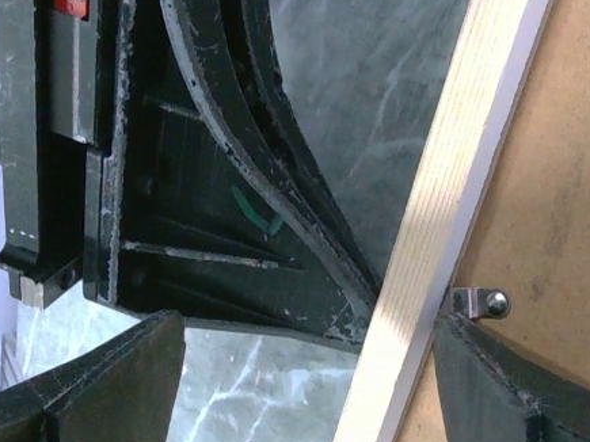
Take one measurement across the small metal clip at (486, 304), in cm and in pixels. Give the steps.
True size: about 1.5 cm
Edges: (452, 304), (510, 304)
Size in the image = 510 - 452 = 58 px
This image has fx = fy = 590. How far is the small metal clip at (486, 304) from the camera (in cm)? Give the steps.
Distance from the camera = focal length * true size / size in the image = 590 * 1.5 / 58 = 15.3 cm
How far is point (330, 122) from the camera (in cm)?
20.0
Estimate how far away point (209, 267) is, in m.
0.169
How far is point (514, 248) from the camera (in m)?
0.138
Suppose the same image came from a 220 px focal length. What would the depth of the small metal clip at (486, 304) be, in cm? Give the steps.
Distance from the camera = focal length * true size / size in the image = 220 * 1.5 / 58 = 5.7 cm
